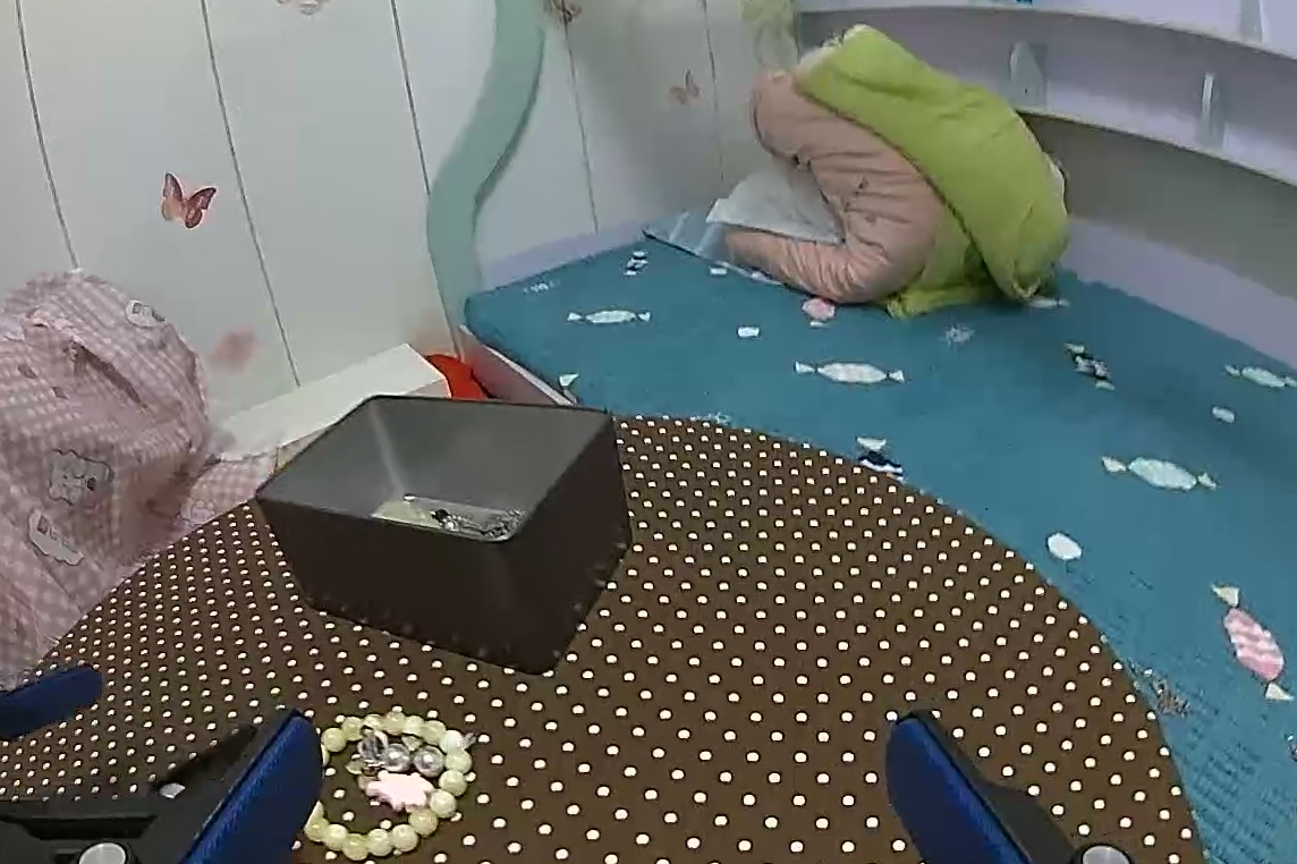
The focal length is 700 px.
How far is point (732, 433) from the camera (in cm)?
39.3
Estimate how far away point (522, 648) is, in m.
0.266
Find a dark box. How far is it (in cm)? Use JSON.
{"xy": [510, 596], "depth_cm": 24.9}
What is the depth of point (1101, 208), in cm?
113.6
